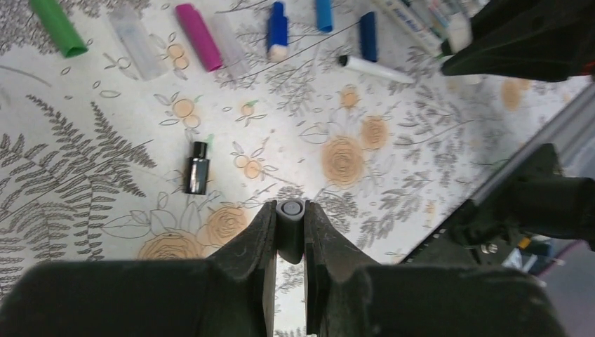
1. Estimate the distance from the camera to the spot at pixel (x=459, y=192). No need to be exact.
31cm.
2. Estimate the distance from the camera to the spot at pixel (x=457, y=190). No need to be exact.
31cm.
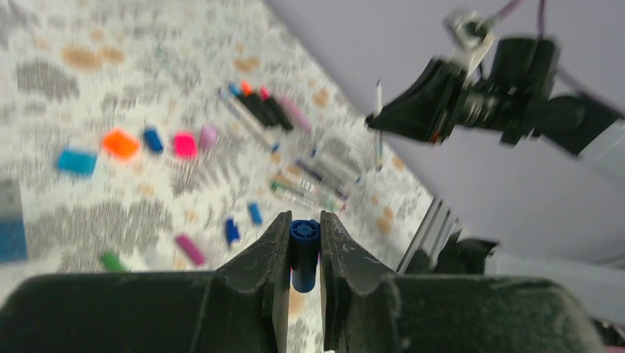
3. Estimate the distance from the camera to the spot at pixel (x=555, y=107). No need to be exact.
36cm.
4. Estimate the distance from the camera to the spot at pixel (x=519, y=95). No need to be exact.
39cm.
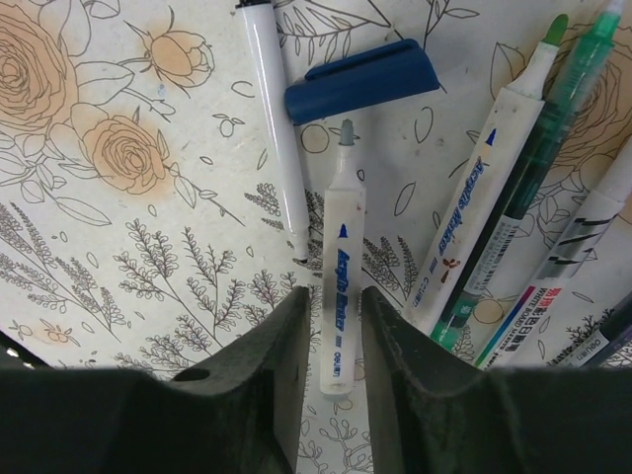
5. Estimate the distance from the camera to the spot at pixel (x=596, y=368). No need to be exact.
3cm.
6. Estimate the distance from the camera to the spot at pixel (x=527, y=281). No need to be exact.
15cm.
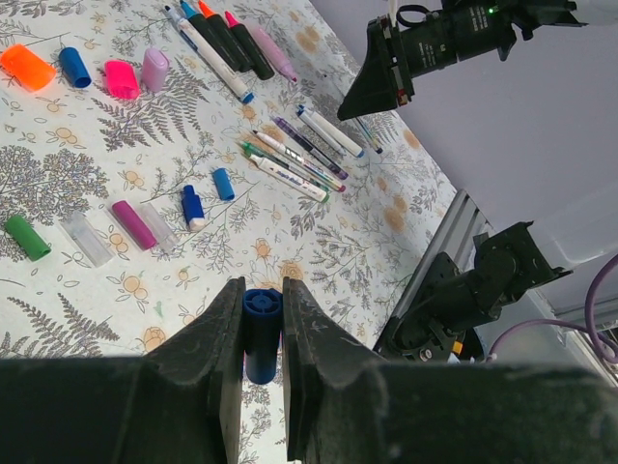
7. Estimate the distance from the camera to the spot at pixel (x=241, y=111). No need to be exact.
47cm.
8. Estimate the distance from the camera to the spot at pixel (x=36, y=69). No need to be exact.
31cm.
